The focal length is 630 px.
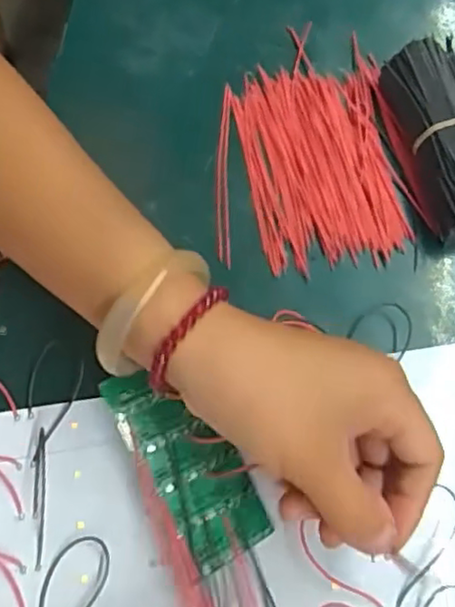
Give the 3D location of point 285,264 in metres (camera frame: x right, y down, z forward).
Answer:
(0.033, -0.022, 0.352)

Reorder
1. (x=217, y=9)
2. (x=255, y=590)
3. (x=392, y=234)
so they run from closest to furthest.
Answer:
(x=255, y=590)
(x=392, y=234)
(x=217, y=9)

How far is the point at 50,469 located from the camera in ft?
1.041

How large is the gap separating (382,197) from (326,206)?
0.034 meters

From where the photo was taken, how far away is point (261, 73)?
384 millimetres

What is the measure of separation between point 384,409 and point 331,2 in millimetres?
287

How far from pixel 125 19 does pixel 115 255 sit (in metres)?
0.216

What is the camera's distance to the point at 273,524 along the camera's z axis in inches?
12.20

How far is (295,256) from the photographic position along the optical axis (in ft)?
1.159

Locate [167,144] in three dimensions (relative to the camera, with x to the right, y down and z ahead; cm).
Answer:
(-3.6, -9.6, 37.4)

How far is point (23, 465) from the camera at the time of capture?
12.48 inches

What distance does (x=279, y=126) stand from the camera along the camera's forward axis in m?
0.373

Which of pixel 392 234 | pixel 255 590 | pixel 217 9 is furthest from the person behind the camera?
pixel 217 9

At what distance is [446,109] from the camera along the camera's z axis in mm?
346

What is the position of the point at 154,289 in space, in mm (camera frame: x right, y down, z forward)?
(-29, -6, 249)

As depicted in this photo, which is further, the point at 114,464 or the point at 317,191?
the point at 317,191

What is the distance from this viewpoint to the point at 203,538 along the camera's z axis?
29.9 cm

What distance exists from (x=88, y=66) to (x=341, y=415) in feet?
0.869

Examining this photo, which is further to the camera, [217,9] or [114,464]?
[217,9]

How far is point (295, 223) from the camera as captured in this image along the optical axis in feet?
1.168

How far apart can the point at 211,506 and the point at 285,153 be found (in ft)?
0.656

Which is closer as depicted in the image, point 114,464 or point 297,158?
point 114,464

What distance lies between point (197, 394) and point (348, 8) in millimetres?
295
